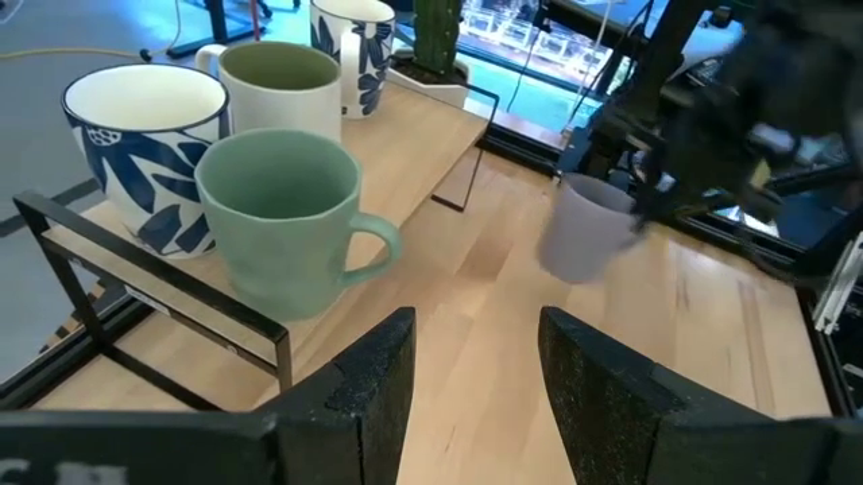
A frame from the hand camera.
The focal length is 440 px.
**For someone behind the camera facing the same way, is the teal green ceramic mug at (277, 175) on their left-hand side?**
yes

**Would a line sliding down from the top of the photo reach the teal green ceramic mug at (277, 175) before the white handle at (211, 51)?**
no

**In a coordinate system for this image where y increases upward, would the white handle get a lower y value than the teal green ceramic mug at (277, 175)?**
no

